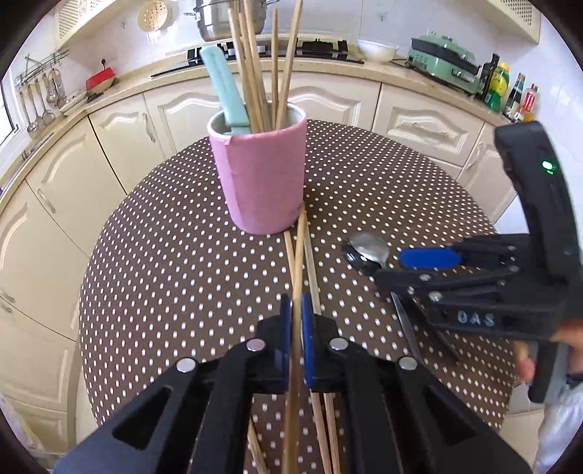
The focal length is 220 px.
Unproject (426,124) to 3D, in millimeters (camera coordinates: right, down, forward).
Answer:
(422, -377, 545)

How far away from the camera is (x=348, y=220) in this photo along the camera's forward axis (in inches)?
9.20

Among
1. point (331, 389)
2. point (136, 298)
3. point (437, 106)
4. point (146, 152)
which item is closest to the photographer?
point (331, 389)

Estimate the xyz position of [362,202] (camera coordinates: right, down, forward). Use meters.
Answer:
(0.081, -0.048, 0.250)

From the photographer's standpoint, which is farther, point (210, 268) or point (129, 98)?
point (129, 98)

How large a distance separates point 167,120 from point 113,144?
376 mm

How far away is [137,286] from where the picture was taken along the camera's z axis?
0.604ft

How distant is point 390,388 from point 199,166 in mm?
326

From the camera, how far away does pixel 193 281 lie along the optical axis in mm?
193

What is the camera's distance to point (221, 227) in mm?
226

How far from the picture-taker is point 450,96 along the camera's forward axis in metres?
0.43

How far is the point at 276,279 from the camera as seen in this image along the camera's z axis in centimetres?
19.6

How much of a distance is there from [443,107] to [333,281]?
0.68m

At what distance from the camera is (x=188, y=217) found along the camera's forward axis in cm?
23.4

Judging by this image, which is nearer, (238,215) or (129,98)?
(238,215)

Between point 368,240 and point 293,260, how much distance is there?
0.230 feet

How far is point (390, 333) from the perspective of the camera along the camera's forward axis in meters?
0.17

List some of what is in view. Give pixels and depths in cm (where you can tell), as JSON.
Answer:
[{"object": "pink holder", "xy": [259, 179], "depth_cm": 16.6}, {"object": "round brown polka-dot table", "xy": [164, 255], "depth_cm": 20.6}, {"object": "teal utensil", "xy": [222, 91]}, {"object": "metal spoon", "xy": [368, 248], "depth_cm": 19.2}, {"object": "green appliance", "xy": [445, 58]}]
